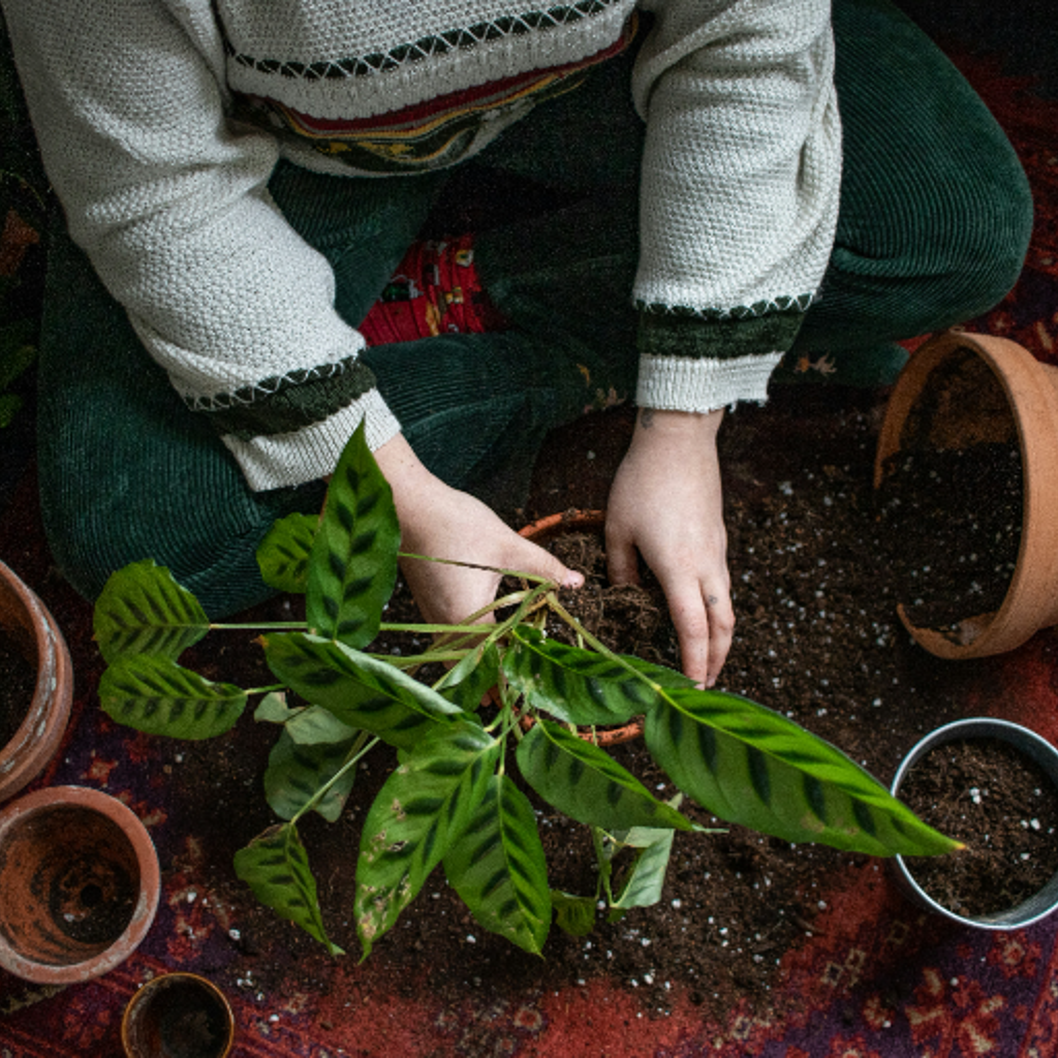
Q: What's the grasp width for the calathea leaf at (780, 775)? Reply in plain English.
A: I'd put it at 5.3 cm.
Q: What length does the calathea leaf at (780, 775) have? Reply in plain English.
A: Estimated 16.0 cm.
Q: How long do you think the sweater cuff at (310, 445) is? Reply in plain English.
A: 11.3 cm, roughly.
